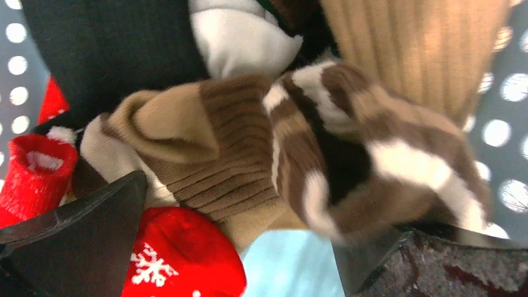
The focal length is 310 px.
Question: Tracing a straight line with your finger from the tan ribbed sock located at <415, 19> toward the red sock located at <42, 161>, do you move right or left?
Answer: left

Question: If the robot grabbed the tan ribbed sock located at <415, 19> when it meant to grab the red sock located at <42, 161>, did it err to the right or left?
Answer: right

